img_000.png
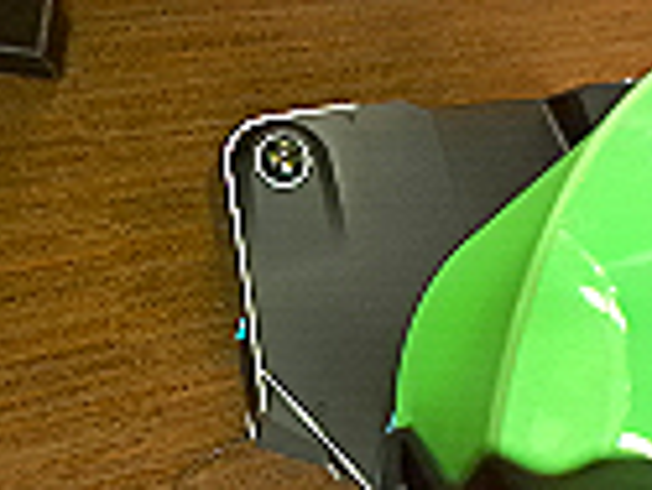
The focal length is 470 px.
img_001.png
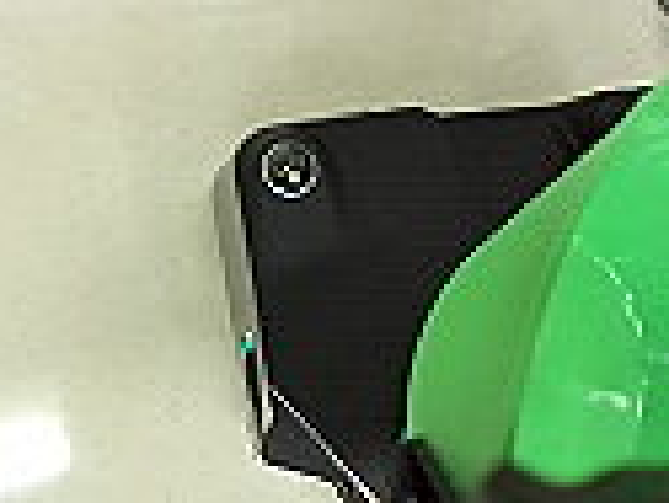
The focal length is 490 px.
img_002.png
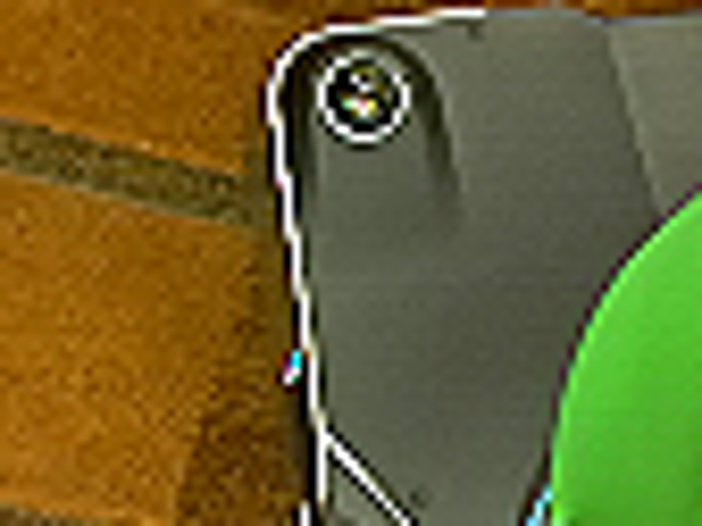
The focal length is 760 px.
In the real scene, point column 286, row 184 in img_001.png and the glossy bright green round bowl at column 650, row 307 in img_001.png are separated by three hundred fifty-three millimetres, point to point.
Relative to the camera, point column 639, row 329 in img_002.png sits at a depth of one hundred thirty-four millimetres.
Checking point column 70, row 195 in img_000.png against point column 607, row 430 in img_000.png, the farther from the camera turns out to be point column 70, row 195 in img_000.png.
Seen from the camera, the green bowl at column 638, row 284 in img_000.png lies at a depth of one hundred seventy millimetres.
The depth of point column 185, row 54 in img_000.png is seven hundred sixty-four millimetres.
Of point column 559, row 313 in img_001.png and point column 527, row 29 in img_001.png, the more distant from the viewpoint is point column 527, row 29 in img_001.png.
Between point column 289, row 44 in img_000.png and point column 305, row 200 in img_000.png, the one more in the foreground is point column 305, row 200 in img_000.png.
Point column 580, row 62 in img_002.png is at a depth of four hundred eighty-two millimetres.
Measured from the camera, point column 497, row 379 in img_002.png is four hundred nineteen millimetres away.
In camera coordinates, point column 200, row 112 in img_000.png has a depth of seven hundred forty-one millimetres.
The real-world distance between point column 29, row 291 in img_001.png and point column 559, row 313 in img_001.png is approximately seven hundred forty millimetres.
